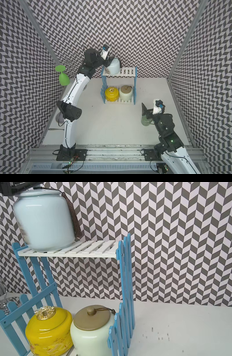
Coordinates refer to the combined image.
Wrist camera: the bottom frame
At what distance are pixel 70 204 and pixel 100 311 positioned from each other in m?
0.26

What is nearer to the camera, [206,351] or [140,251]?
[206,351]

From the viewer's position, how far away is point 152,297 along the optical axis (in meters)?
0.64

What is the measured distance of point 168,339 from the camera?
450mm

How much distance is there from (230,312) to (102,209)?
58.9 centimetres

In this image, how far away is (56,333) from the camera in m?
0.37

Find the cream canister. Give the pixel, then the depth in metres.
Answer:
[91,342], 0.340 metres

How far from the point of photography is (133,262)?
0.60 m

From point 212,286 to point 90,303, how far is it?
0.49 metres

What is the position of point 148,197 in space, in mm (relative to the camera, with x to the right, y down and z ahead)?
(106, -209, 513)

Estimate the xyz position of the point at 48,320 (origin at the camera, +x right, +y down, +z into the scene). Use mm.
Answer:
(-180, 131, 381)

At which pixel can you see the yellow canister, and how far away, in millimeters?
(49,333), 366 millimeters

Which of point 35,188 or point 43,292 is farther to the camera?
point 43,292

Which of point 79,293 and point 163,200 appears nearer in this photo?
point 163,200

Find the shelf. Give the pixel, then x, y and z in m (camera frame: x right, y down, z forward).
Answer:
(89, 247), at (-0.062, -0.044, 0.361)

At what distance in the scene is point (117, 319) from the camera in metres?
0.31

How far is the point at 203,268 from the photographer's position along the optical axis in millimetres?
555

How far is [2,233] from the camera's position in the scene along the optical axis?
27.25 inches

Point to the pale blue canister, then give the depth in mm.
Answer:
(43,219), 335 mm

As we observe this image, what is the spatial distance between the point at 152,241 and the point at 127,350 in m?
0.36

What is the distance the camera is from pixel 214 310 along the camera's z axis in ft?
1.87
